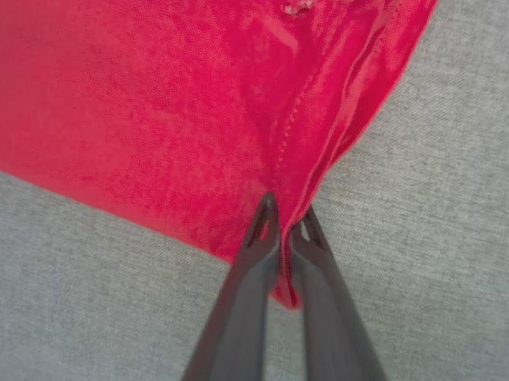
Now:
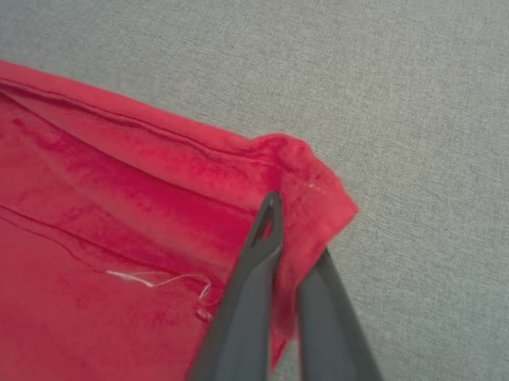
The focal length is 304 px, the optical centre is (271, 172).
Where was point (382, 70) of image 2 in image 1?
out of view
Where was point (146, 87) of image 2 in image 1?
out of view
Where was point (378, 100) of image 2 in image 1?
out of view
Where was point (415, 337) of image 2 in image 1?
out of view
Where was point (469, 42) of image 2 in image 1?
out of view
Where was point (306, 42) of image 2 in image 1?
out of view
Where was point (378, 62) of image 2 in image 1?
out of view
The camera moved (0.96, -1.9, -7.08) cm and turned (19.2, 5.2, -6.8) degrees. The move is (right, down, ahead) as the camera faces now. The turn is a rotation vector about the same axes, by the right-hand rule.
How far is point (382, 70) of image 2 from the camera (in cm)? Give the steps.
Match in image 1: out of view, so can't triangulate
Depth ≈ 22.2 cm
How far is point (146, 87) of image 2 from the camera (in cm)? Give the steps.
Match in image 1: out of view, so can't triangulate
Depth ≈ 20.9 cm
